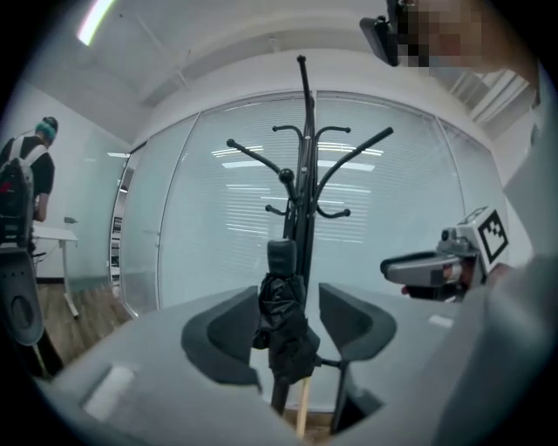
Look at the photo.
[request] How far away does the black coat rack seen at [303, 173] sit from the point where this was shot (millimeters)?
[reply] about 285 millimeters
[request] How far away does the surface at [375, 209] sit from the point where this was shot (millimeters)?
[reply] about 651 millimeters
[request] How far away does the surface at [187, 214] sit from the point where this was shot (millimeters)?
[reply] about 865 millimeters
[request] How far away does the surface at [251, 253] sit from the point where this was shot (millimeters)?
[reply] about 727 millimeters
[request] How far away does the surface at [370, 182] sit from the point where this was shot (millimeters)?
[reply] about 676 millimeters
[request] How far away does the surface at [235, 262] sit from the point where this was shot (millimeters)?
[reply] about 735 millimeters
